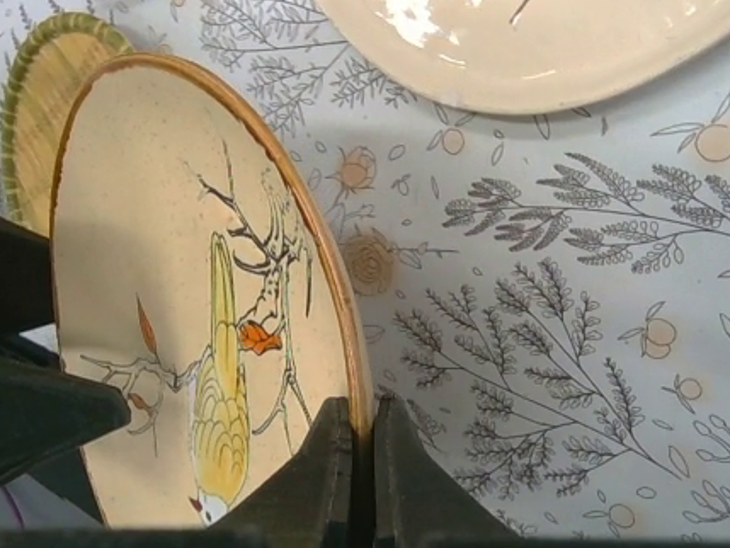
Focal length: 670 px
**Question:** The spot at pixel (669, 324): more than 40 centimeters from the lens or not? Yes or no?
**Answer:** no

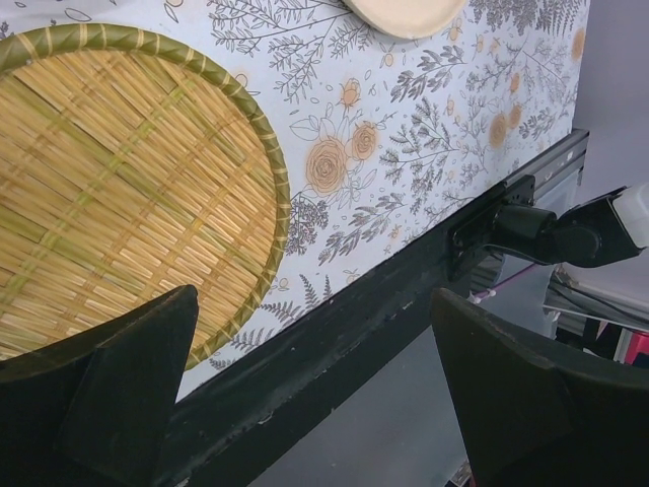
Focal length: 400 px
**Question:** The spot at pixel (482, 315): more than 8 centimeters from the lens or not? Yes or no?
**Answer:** yes

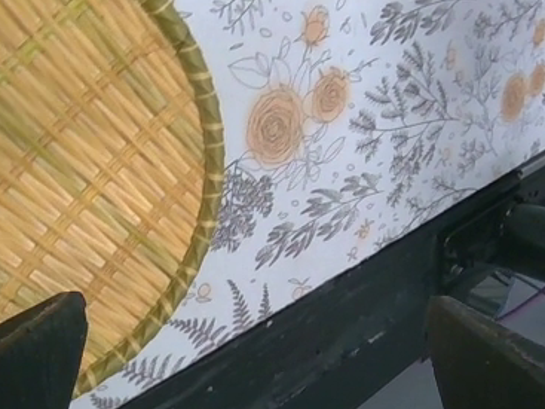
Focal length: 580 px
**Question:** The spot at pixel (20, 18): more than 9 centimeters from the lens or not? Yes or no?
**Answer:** yes

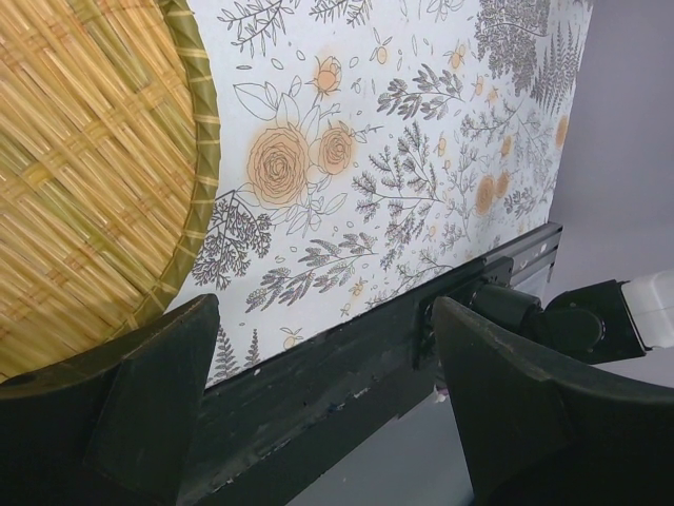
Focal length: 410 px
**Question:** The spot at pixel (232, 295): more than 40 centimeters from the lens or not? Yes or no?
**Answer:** no

